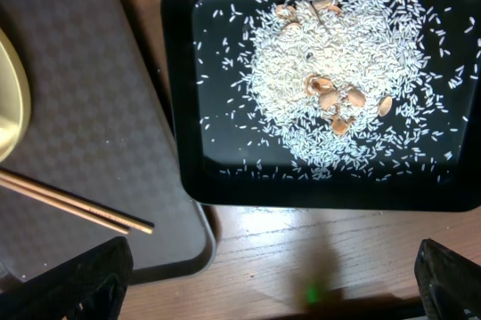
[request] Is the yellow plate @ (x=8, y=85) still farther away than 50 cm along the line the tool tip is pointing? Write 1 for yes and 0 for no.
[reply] 0
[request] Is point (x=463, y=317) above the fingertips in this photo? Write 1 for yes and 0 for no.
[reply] 0
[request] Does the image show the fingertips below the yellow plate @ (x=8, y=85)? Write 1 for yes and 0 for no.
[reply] 1
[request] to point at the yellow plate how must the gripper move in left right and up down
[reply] 25.6 cm left and 2.0 cm up
